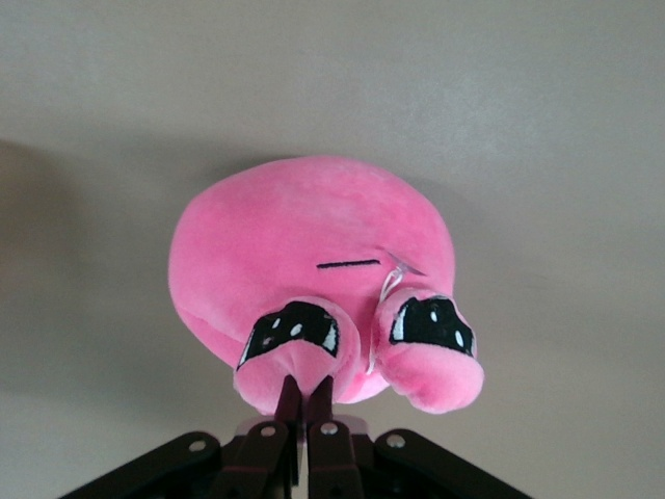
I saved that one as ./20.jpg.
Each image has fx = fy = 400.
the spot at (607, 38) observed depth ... 30cm.
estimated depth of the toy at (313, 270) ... 23cm.
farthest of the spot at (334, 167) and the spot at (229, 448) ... The spot at (334, 167).
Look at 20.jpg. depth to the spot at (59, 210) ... 36cm.
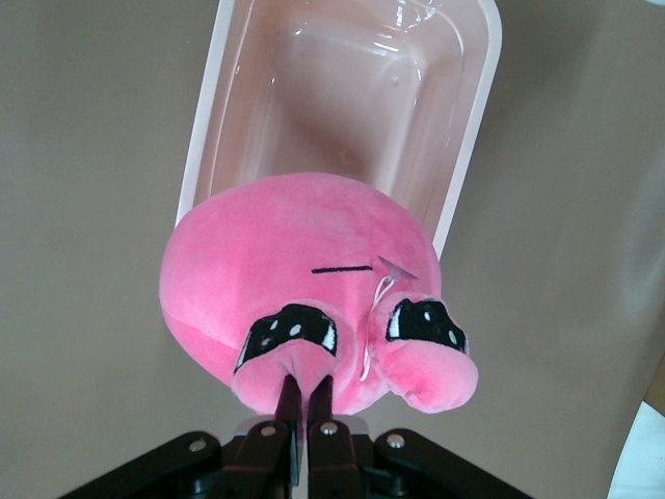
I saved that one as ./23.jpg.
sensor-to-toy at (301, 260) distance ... 21cm.
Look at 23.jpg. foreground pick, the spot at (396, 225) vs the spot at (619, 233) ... The spot at (396, 225).
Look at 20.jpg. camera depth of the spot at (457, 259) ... 36cm.
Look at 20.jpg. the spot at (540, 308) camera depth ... 37cm.
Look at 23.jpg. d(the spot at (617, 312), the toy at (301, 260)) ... 54cm.
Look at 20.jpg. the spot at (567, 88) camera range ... 32cm.
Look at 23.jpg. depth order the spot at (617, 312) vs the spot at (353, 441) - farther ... The spot at (617, 312).
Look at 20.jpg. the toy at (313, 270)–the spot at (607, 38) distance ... 29cm.
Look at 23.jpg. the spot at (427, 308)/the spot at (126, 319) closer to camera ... The spot at (427, 308).
